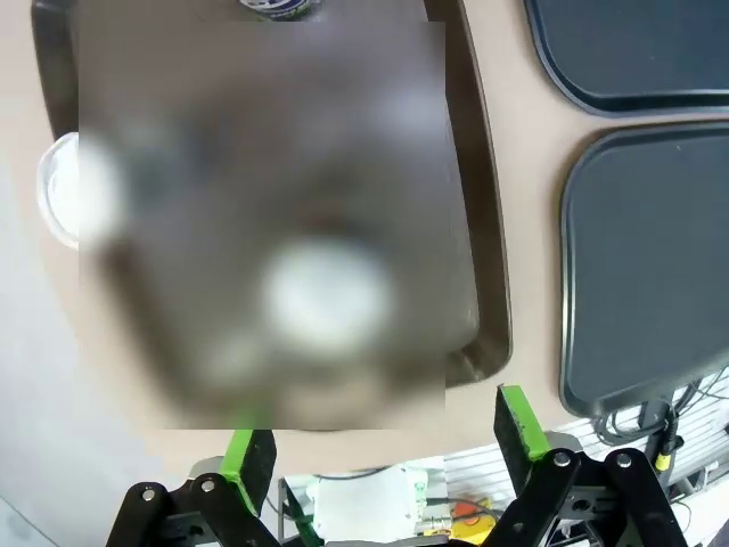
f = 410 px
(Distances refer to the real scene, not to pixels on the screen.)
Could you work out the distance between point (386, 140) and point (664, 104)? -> 219 mm
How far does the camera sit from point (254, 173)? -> 260 mm
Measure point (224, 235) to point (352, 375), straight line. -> 147 mm
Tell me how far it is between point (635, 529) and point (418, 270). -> 235 mm
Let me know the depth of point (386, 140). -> 252 mm
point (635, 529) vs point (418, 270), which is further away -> Point (418, 270)
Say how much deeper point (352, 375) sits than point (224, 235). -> 48 mm
